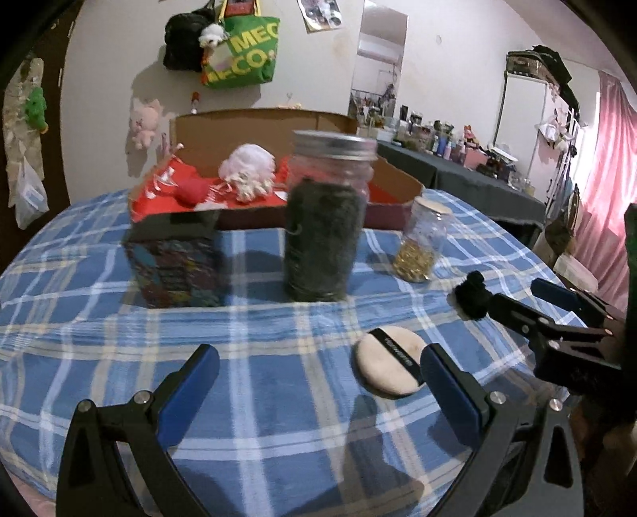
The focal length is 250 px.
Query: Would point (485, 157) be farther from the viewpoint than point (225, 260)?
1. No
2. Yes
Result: 2.
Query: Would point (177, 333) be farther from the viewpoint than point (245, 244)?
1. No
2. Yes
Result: 1.
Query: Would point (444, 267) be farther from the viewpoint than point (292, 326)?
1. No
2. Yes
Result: 2.
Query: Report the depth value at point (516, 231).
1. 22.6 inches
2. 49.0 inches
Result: 2.
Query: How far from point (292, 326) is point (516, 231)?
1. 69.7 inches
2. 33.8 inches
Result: 1.
